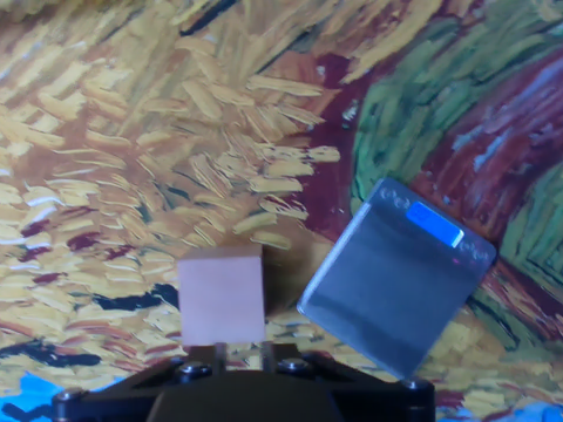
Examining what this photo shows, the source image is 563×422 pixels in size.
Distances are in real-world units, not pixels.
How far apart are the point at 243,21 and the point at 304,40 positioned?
5.0 centimetres

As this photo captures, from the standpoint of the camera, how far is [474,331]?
0.43 meters

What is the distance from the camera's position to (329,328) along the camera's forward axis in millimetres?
418

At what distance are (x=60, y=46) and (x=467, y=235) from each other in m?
0.35

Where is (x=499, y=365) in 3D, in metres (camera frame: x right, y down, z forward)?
(0.171, 0.122, 0.432)

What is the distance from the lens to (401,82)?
0.42 metres

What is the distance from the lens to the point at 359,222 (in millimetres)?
413

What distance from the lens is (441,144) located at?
0.42 metres

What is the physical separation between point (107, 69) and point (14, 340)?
0.23 meters

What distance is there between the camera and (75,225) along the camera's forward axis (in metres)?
0.41

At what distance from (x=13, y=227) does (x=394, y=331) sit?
0.31 meters

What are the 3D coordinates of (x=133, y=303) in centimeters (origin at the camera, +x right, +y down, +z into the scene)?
(-11.9, 7.4, 41.9)

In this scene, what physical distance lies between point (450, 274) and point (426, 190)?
0.07m

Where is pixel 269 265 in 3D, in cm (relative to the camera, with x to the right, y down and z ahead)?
(-1.0, 4.3, 42.2)

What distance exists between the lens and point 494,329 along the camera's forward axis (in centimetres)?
43.0

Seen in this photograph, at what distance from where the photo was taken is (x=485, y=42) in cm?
42.0

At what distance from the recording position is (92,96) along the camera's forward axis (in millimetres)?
409

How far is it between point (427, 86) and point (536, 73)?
0.277 feet
